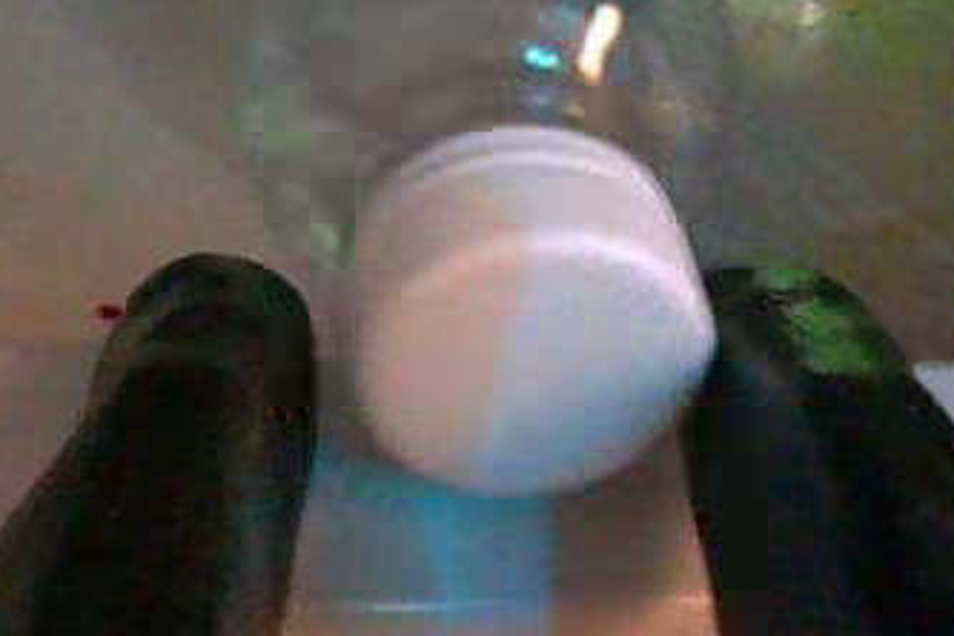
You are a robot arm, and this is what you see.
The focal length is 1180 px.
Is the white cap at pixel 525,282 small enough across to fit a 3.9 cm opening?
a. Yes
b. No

a. Yes

